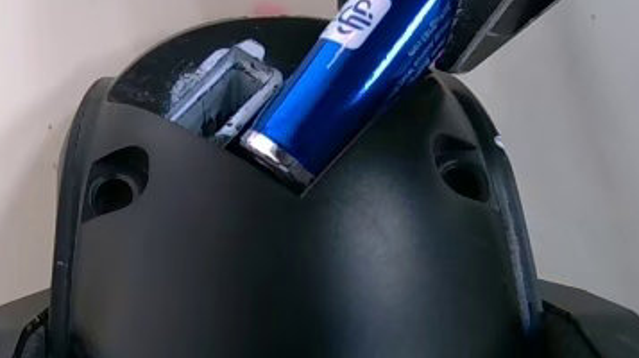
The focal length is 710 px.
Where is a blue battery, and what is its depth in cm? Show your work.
Location: (387, 33)
Endpoints: (338, 15), (416, 77)
Size in the image = sqrt((416 - 338)**2 + (77 - 15)**2) = 100 px
Physical size ~ 1.3 cm
Depth = focal length * physical size / size in the image = 710 * 1.3 / 100 = 9.2 cm
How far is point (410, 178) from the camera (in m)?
0.083
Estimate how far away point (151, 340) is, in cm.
7.6
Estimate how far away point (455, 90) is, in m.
0.093
